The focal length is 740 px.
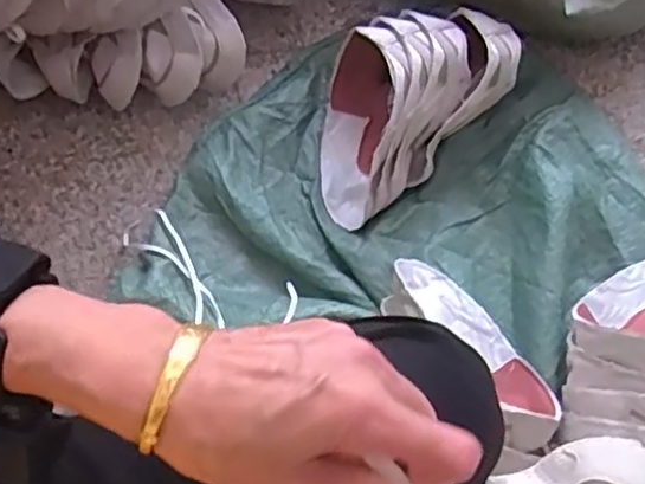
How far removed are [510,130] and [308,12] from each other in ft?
1.152

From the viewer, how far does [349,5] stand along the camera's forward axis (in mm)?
1104

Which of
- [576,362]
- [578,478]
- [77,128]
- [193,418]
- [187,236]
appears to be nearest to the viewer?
[193,418]

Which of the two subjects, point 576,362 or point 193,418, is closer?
point 193,418

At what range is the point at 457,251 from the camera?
2.968ft

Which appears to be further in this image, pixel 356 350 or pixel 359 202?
pixel 359 202

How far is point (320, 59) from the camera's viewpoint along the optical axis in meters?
1.050

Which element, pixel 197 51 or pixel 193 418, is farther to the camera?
pixel 197 51

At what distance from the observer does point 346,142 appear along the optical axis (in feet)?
3.165

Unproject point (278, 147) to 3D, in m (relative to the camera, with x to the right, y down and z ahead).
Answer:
(-0.057, -0.123, 0.959)

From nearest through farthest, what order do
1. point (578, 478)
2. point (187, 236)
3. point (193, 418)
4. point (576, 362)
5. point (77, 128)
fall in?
point (193, 418) → point (578, 478) → point (576, 362) → point (187, 236) → point (77, 128)

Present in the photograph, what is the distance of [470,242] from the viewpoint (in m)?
0.915

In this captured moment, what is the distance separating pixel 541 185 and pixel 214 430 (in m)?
0.699

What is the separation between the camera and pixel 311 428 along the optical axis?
28.5 centimetres

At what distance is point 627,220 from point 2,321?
805mm

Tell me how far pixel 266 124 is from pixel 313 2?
0.257m

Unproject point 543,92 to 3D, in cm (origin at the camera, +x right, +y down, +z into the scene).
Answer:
(30.3, -20.4, 100.3)

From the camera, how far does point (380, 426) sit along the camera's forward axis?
0.286 m

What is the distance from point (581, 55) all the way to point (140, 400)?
37.91 inches

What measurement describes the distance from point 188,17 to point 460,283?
47.9cm

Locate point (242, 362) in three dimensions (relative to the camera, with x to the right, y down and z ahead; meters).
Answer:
(-0.032, 0.049, 0.298)

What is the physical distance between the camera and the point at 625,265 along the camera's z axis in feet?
2.932

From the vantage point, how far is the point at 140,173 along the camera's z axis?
0.962m
